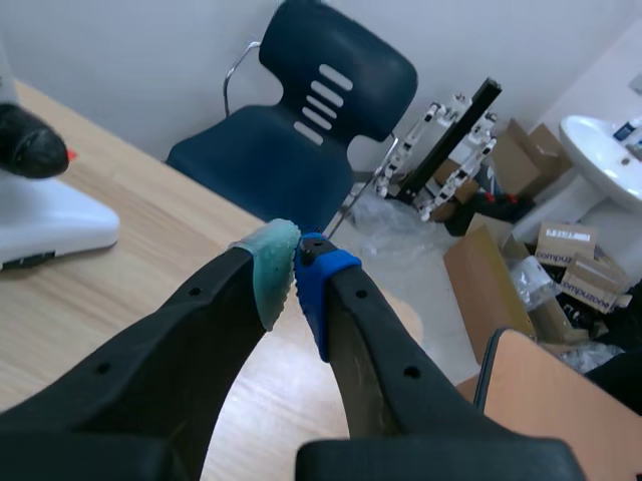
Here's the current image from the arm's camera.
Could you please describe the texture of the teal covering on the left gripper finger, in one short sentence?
It has a bumpy, ridged texture along its edge.
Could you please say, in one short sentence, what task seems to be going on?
The gripper is held closed above a wooden table with nothing clearly in its grasp, so no particular task is evident.
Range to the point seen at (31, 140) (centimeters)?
31.7 cm
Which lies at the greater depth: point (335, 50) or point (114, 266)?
point (335, 50)
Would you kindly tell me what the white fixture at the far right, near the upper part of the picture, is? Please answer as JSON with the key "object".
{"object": "sink"}
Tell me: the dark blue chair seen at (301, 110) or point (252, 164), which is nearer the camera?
point (252, 164)
